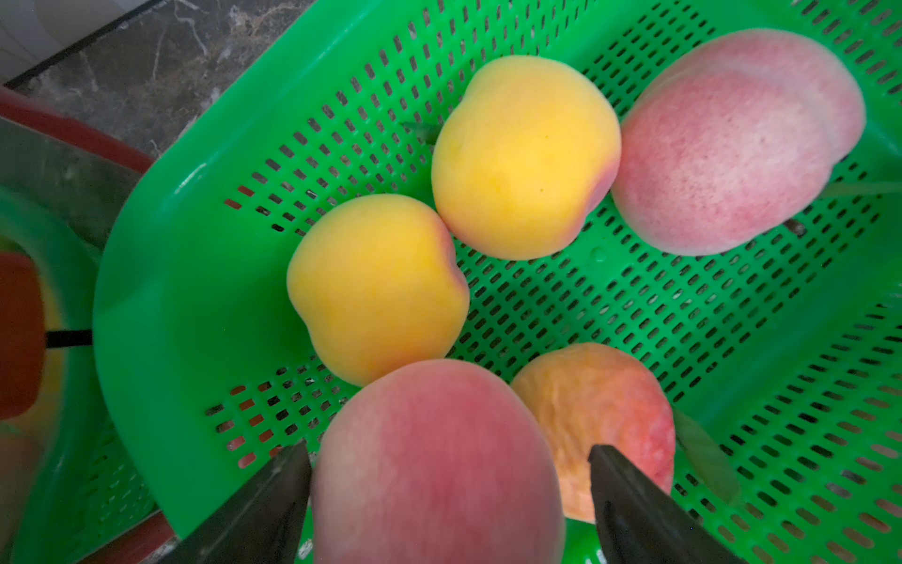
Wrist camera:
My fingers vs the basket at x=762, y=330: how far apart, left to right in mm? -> 172 millimeters to the right
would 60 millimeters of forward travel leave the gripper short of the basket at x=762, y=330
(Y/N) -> Y
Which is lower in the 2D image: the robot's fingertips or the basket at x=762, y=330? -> the robot's fingertips
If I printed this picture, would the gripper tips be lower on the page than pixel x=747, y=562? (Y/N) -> N
